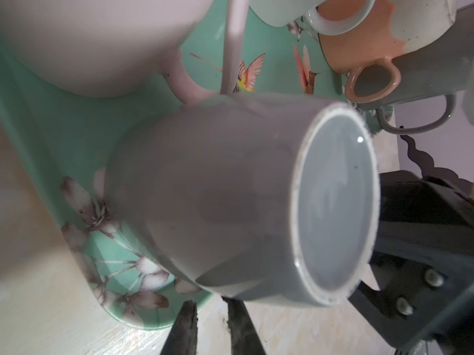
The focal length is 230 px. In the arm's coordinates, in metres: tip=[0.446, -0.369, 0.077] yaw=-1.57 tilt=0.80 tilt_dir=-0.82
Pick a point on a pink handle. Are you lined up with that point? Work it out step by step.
Pink handle: pixel (386, 62)
Going straight down, the gripper lands at: (151, 276)
Gap right in the picture ≈ 0.220 m
Gap up in the picture ≈ 0.167 m
Picture right, in the arm's axes = (cos(yaw), sin(yaw)) = (cos(-1.57), sin(-1.57)) = (0.001, -1.000)
Picture up, in the arm's axes = (-sin(yaw), cos(yaw)) = (1.000, 0.001)
Move = gap right × picture right + gap up × picture up = 0.220 × (0.001, -1.000) + 0.167 × (1.000, 0.001) = (0.167, -0.220) m
New position = tip + move = (0.446, -0.369) + (0.167, -0.220) = (0.613, -0.589) m
Distance to move = √(0.167² + (-0.220)²) = 0.276 m
Lined up (within 0.02 m)? 0.276 ≥ 0.02, so no
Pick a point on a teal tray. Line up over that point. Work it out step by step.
Teal tray: pixel (65, 129)
Going straight down, the gripper lands at: (151, 276)
Gap right in the picture ≈ -0.046 m
Gap up in the picture ≈ 0.075 m
Picture right, in the arm's axes = (cos(yaw), sin(yaw)) = (cos(-1.57), sin(-1.57)) = (0.001, -1.000)
Picture up, in the arm's axes = (-sin(yaw), cos(yaw)) = (1.000, 0.001)
Move = gap right × picture right + gap up × picture up = -0.046 × (0.001, -1.000) + 0.075 × (1.000, 0.001) = (0.075, 0.046) m
New position = tip + move = (0.446, -0.369) + (0.075, 0.046) = (0.521, -0.323) m
Distance to move = √(0.075² + 0.046²) = 0.088 m
Already lined up (within 0.02 m)? 0.088 ≥ 0.02, so no
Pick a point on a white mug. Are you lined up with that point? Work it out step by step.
White mug: pixel (280, 2)
Going straight down, the gripper lands at: (151, 276)
Gap right in the picture ≈ 0.088 m
Gap up in the picture ≈ 0.180 m
Picture right, in the arm's axes = (cos(yaw), sin(yaw)) = (cos(-1.57), sin(-1.57)) = (0.001, -1.000)
Picture up, in the arm's axes = (-sin(yaw), cos(yaw)) = (1.000, 0.001)
Move = gap right × picture right + gap up × picture up = 0.088 × (0.001, -1.000) + 0.180 × (1.000, 0.001) = (0.180, -0.088) m
New position = tip + move = (0.446, -0.369) + (0.180, -0.088) = (0.626, -0.457) m
Distance to move = √(0.180² + (-0.088)²) = 0.200 m
Lined up (within 0.02 m)? 0.200 ≥ 0.02, so no
